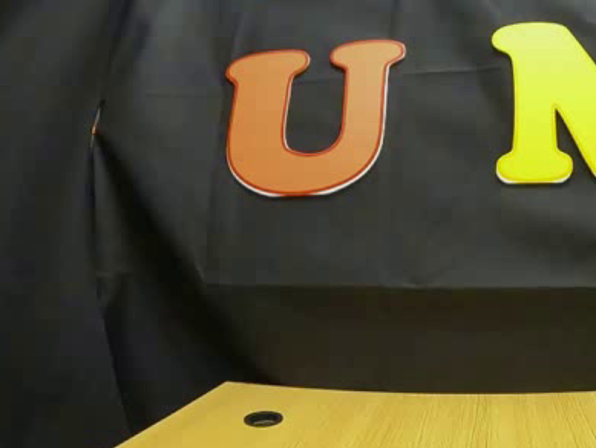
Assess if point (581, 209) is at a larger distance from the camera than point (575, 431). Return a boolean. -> true
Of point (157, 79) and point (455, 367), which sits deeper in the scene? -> point (157, 79)
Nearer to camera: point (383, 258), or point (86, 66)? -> point (383, 258)
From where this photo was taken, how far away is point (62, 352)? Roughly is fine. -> around 70 cm
